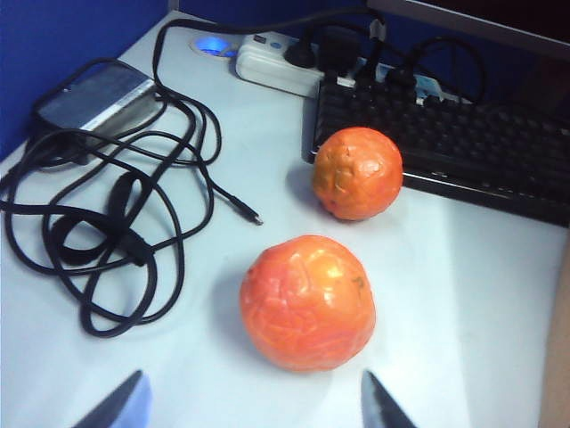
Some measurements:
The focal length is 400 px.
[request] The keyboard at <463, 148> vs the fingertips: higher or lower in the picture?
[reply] higher
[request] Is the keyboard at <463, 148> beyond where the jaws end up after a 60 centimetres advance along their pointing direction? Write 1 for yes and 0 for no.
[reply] 0
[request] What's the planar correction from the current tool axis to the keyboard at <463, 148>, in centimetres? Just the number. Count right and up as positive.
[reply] (18.2, -6.3)
